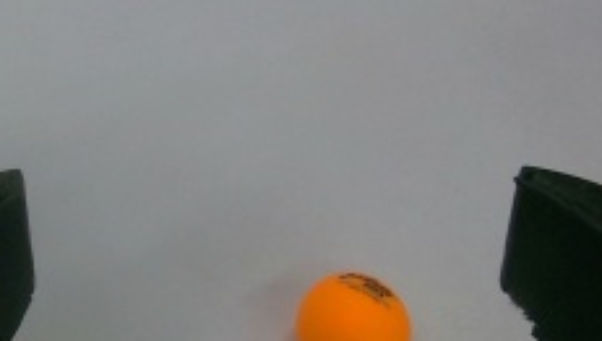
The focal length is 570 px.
The ball located at (355, 326) lies at roughly 19 cm from the camera.
The range offset of pixel (113, 58) beyond pixel (147, 204) is 5 cm.
The ball located at (355, 326) and pixel (196, 27) sit about 20 cm from each other.
Of pixel (358, 339) and pixel (196, 27), nearest the camera position is pixel (358, 339).
From the lens, pixel (149, 14) is about 32 cm away.
The direct distance between pixel (149, 14) and pixel (147, 204) works out to 13 cm.
In this image, the depth of pixel (170, 48) is roughly 31 cm.
